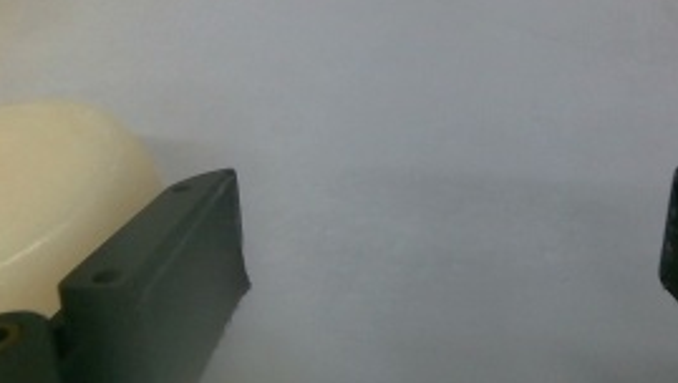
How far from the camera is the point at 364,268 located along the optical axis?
14.7cm

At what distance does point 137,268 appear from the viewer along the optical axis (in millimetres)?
71

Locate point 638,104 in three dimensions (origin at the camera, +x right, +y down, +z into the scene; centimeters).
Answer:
(9.9, -2.9, 16.9)

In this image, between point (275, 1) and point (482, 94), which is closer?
point (482, 94)

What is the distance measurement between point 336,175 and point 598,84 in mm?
96

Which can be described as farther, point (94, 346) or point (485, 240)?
point (485, 240)

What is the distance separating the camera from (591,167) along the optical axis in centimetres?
15.6

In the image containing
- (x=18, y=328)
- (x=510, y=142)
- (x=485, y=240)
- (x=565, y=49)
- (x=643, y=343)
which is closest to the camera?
(x=18, y=328)

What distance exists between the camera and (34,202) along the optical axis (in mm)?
128

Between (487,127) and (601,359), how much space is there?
0.079 metres

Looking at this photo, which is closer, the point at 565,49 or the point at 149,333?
the point at 149,333

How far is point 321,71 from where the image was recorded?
0.200 metres

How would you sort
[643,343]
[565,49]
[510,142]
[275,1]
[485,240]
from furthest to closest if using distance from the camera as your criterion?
[275,1] → [565,49] → [510,142] → [485,240] → [643,343]

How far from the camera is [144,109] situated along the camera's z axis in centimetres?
19.9

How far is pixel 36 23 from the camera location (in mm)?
247

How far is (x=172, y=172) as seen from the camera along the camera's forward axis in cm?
17.8

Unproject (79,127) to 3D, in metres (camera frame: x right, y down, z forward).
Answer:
(-0.063, -0.016, 0.142)

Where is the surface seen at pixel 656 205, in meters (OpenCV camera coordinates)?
(0.090, 0.004, 0.145)

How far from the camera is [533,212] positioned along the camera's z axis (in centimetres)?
15.0

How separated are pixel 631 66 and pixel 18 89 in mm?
224

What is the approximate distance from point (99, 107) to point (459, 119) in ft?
0.414

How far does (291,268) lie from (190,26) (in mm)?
128

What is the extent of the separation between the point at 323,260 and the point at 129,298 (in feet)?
0.279
